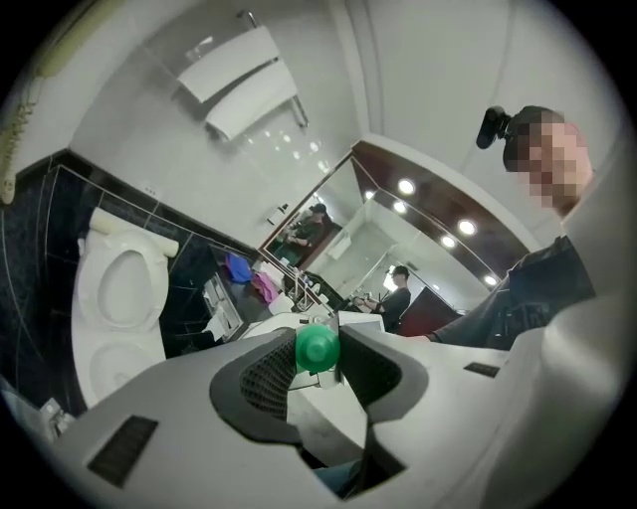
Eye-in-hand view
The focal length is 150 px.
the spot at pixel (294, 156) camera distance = 793 mm.
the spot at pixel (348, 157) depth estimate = 1090 mm.
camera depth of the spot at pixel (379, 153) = 944 mm.
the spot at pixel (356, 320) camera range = 190 mm.
